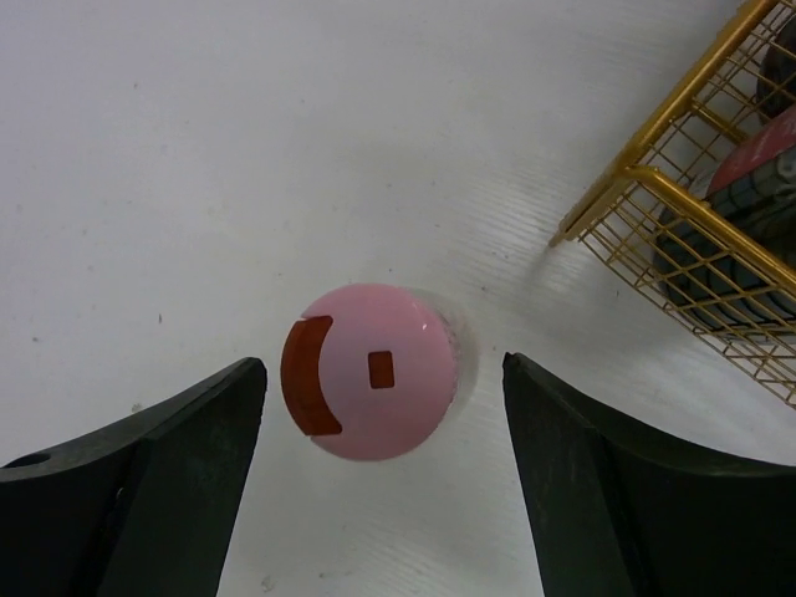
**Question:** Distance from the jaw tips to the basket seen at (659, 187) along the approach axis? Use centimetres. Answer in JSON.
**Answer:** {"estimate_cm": 1.0}

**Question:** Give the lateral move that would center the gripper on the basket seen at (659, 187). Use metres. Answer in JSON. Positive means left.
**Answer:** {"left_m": -0.064}

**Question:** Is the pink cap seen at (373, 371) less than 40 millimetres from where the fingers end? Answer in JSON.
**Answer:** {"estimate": true}

